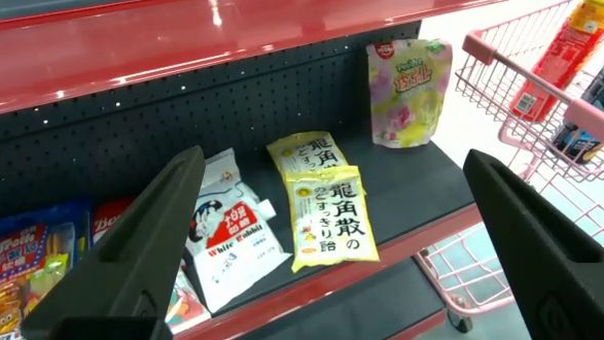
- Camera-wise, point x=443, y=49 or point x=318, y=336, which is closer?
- point x=443, y=49
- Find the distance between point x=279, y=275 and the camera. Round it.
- around 19 in
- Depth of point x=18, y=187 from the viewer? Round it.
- around 21 in
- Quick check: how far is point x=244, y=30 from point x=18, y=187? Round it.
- around 21 in
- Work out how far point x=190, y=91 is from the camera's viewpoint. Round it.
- around 22 in
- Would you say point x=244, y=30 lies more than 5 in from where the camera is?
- yes
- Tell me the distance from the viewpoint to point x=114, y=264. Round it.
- around 3 in
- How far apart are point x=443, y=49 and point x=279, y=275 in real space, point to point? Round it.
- around 19 in
